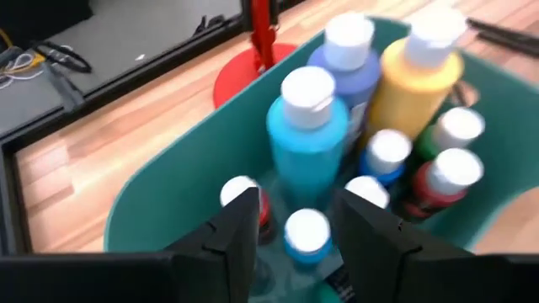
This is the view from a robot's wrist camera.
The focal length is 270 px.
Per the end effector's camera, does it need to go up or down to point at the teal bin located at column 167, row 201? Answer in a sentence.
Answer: Move down in the image.
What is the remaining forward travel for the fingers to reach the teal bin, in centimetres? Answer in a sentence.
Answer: The teal bin is 8.7 centimetres ahead.
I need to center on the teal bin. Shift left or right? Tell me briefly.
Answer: Confirmed: left.
